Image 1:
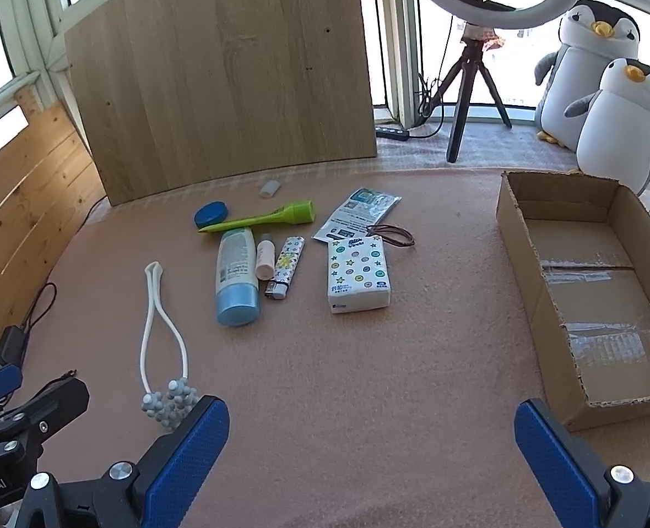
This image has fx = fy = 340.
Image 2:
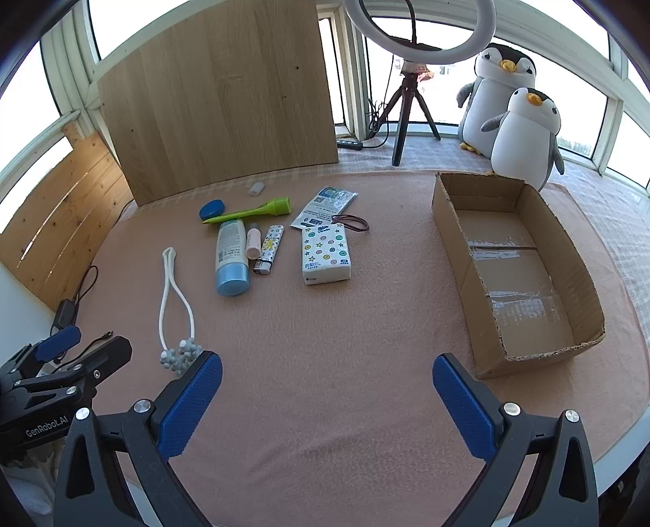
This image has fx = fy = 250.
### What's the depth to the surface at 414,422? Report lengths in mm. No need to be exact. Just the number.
193

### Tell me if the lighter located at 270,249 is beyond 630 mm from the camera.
no

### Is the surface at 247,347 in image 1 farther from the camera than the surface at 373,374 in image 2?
yes

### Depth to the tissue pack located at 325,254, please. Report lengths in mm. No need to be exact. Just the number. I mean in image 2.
284

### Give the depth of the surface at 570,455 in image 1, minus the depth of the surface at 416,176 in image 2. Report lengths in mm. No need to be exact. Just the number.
-345

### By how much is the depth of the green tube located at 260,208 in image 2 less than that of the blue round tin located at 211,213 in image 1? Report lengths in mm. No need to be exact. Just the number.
99

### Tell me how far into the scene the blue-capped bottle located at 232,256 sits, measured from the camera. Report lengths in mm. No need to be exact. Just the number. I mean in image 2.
307

